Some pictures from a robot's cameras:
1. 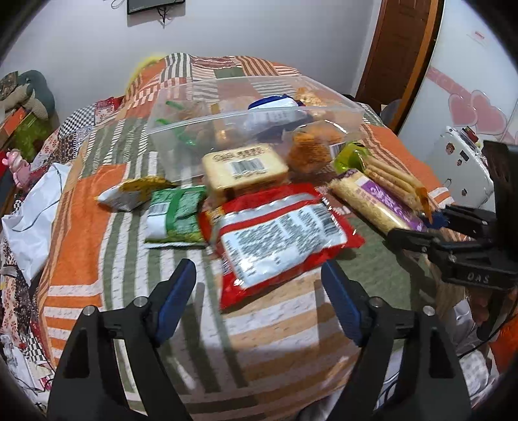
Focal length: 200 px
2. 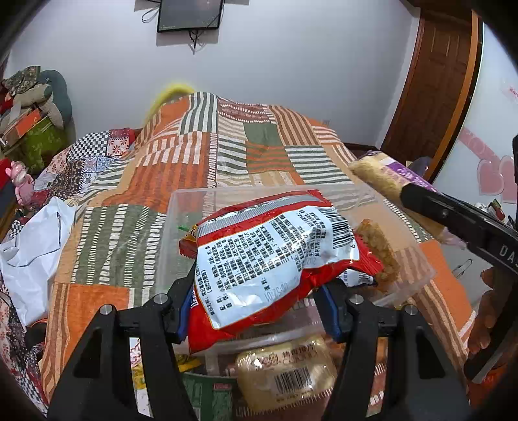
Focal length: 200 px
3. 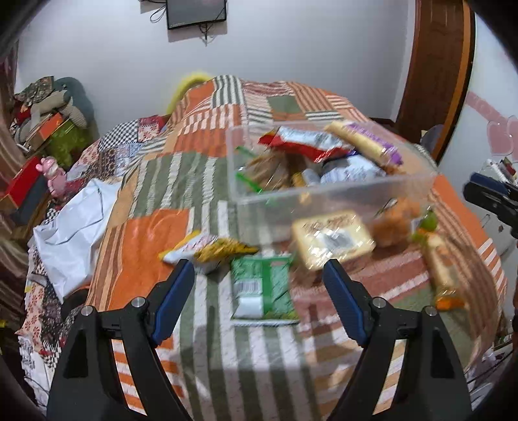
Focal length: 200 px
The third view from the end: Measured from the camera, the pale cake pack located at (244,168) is 18 centimetres away.
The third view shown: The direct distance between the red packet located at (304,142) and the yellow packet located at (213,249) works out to 16 centimetres.
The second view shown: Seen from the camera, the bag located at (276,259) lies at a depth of 8 centimetres.
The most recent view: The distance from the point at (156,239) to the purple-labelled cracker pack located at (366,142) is 30 centimetres.
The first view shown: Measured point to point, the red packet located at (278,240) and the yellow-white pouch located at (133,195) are 15 centimetres apart.
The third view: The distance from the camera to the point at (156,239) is 23 centimetres.
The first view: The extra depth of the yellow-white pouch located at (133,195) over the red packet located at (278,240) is 4 centimetres.
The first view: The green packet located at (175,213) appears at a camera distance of 16 centimetres.
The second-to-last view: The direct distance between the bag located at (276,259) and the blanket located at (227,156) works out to 41 centimetres.
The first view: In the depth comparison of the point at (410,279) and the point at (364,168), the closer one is the point at (410,279).
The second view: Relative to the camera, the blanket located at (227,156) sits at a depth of 46 centimetres.
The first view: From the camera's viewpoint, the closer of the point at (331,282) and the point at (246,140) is the point at (331,282).
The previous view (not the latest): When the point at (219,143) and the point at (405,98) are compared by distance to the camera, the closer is the point at (219,143).
